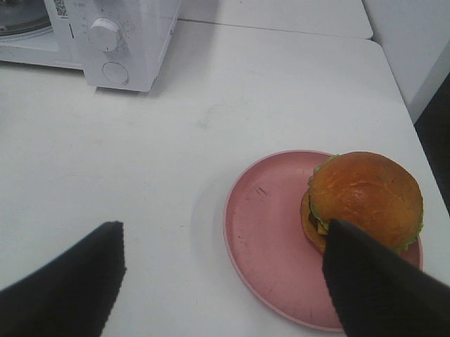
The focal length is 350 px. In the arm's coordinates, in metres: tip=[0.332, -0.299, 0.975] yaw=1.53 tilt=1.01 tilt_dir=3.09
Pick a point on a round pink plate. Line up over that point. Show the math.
Round pink plate: at (267, 238)
Spot straight below the gripper: below the picture
Error right in the picture: about 0.057 m
Error up in the picture: about 0.113 m
Picture right, in the arm's axes = (cos(yaw), sin(yaw)) = (cos(1.53), sin(1.53)) = (0.041, 0.999)
Picture up, in the arm's axes = (-sin(yaw), cos(yaw)) = (-0.999, 0.041)
Move = error right * picture right + error up * picture up = 0.057 * (0.041, 0.999) + 0.113 * (-0.999, 0.041) = (-0.111, 0.062) m
Target = tip + move = (0.332, -0.299) + (-0.111, 0.062) = (0.221, -0.237) m
Length of the move = sqrt((-0.111)^2 + 0.062^2) = 0.127 m
Already lined up (within 0.02 m)? 0.127 >= 0.02, so no
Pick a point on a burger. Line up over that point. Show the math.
Burger: at (365, 196)
Spot straight below the gripper: below the picture
Error right in the picture: about 0.136 m
Error up in the picture: about 0.116 m
Picture right, in the arm's axes = (cos(yaw), sin(yaw)) = (cos(1.53), sin(1.53)) = (0.041, 0.999)
Picture up, in the arm's axes = (-sin(yaw), cos(yaw)) = (-0.999, 0.041)
Move = error right * picture right + error up * picture up = 0.136 * (0.041, 0.999) + 0.116 * (-0.999, 0.041) = (-0.110, 0.141) m
Target = tip + move = (0.332, -0.299) + (-0.110, 0.141) = (0.222, -0.158) m
Length of the move = sqrt((-0.110)^2 + 0.141^2) = 0.179 m
Already lined up (within 0.02 m)? 0.179 >= 0.02, so no
